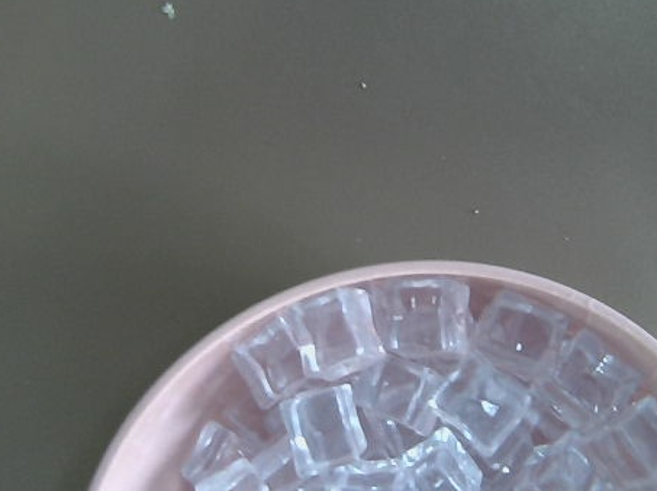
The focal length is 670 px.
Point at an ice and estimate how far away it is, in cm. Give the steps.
Pixel: (319, 417)
Opposite edges: (312, 391), (334, 463)
Span in the image = √((334 - 312)² + (463 - 391)²) = 75 px
Real span ≈ 2.4 cm
Depth = focal length · real span / span in the image = 670 · 2.4 / 75 = 21.4 cm
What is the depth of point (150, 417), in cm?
19.1
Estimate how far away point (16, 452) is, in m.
0.28
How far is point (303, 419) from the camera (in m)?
0.21
